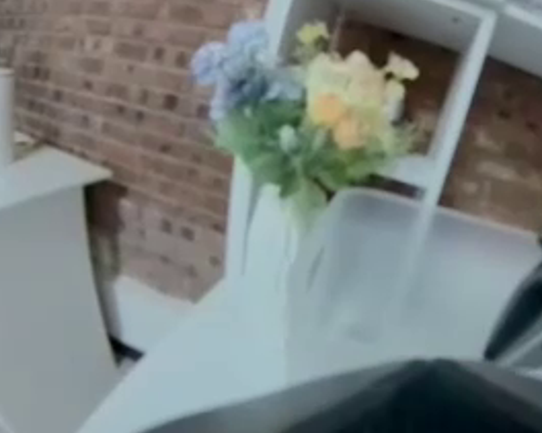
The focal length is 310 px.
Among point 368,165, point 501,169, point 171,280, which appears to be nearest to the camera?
point 368,165

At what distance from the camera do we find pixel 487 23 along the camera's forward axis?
0.930 ft

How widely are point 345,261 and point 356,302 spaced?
6.5cm

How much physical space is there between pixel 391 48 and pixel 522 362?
0.66 metres

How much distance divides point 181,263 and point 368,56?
0.81 m

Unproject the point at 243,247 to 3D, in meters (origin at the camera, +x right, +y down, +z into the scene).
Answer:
(-0.044, 0.048, 0.522)

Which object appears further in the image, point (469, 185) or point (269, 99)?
point (469, 185)

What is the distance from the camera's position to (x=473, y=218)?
1.023ft

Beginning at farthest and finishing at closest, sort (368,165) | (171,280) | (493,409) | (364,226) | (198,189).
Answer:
(171,280), (198,189), (364,226), (368,165), (493,409)

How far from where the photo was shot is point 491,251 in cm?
31.0

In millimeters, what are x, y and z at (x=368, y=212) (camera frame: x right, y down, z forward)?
(110, -5, 351)

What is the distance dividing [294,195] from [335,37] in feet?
1.67

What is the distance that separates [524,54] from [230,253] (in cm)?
60.9

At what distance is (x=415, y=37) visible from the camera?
0.57 m

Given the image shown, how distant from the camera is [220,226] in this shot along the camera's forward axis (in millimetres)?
935

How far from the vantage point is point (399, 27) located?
507mm

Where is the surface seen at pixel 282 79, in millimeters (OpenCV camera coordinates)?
(4, -147, 335)

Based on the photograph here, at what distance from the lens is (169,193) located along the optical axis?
0.98 metres

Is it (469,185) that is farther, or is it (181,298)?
(181,298)

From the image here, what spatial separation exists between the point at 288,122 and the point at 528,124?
579 mm

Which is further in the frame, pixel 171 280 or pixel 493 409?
pixel 171 280

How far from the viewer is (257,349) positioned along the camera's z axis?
417mm

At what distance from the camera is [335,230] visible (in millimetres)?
321
